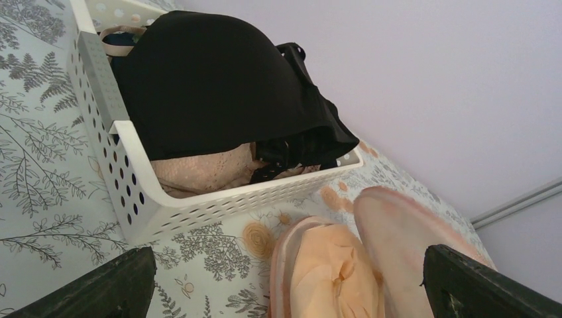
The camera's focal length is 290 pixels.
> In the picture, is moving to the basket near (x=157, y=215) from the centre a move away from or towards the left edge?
Towards.
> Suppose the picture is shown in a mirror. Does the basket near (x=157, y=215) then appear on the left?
No.
